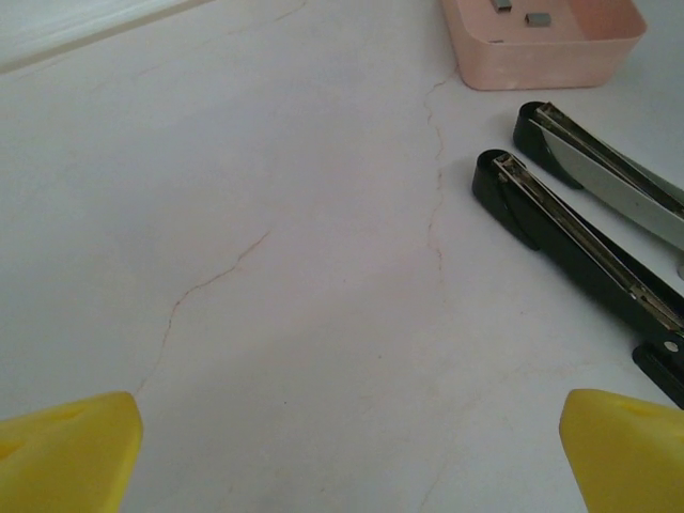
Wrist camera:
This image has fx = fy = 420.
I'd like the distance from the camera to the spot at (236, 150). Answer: Depth: 30.5 centimetres.
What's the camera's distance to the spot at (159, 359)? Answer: It's 22.7 centimetres away.
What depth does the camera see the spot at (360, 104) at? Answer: I'd estimate 32.8 centimetres.
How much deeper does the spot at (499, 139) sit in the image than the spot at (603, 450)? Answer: About 22.5 centimetres further away.
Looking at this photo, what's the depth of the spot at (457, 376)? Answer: 21.7 centimetres from the camera.
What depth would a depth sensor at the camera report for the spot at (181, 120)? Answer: I'd estimate 32.3 centimetres.
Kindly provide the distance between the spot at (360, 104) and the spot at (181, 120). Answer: Around 14.0 centimetres, point to point.
